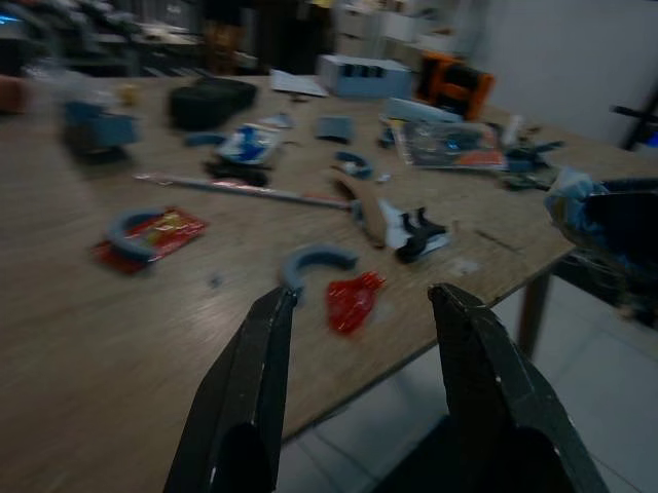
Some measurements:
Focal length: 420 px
Can you tell how far point [43, 237] is from the camera?

approximately 285 mm

How far off is point [171, 191] from whoever took this picture?

approximately 369 mm

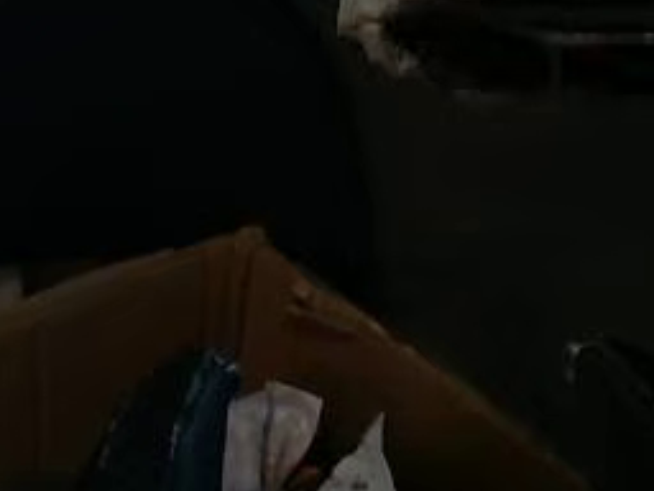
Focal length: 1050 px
Can you tell how far point [361, 420] is from the camera?

approximately 515 mm

How far off is point [606, 6] from whoever took this picture?

approximately 172 mm

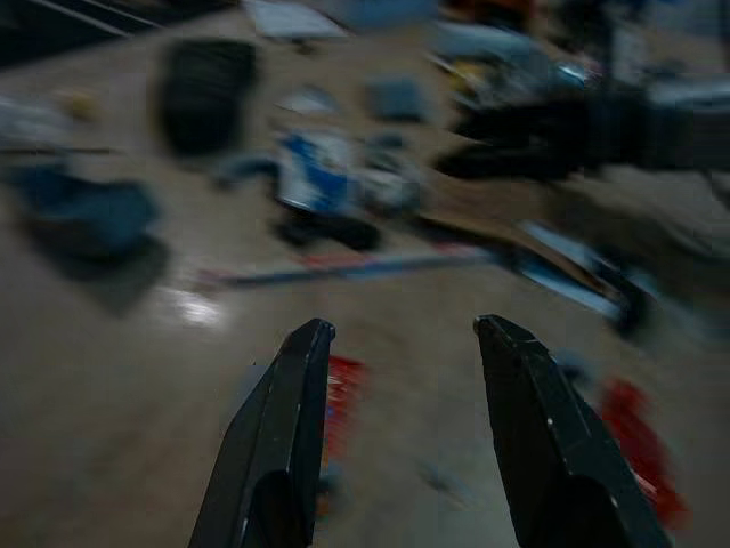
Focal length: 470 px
Can you tell how far point [602, 333] is from the camera?

approximately 262 mm

How far off is point [624, 238] from whoever took this picture?

approximately 325 mm

